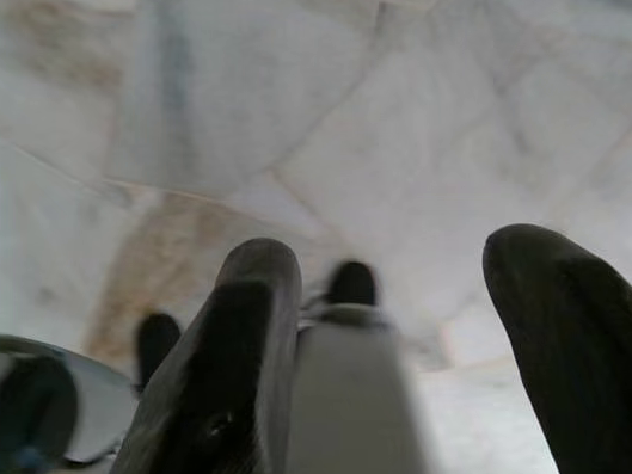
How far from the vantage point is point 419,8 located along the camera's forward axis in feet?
2.125

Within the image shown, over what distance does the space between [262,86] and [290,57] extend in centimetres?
5.6

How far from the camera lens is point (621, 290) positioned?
0.067 meters

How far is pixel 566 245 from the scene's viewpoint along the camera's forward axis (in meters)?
0.084

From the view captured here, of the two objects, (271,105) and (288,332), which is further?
(271,105)

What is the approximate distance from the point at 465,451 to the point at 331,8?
63.2 centimetres

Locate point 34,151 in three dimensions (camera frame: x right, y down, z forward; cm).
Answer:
(-40.0, -12.2, 70.4)

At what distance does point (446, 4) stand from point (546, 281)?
0.670 m

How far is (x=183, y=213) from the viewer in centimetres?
67.9

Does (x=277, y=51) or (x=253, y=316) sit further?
(x=277, y=51)

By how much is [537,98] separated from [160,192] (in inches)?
20.90

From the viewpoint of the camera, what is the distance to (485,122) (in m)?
0.639

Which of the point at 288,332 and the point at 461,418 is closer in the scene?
the point at 288,332

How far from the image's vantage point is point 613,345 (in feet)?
0.198

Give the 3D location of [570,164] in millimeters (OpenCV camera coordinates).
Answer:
(342, -97, 628)

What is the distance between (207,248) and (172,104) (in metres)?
0.208

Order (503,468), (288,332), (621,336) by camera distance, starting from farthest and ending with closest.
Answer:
1. (503,468)
2. (288,332)
3. (621,336)

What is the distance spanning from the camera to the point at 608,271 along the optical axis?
72 millimetres

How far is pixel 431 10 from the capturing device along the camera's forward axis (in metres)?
0.646

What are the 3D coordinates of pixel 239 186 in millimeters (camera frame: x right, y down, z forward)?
(-105, -68, 672)

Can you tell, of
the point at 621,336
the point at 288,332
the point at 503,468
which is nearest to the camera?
the point at 621,336

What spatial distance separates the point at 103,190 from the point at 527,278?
0.699 metres

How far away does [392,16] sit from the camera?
2.137ft
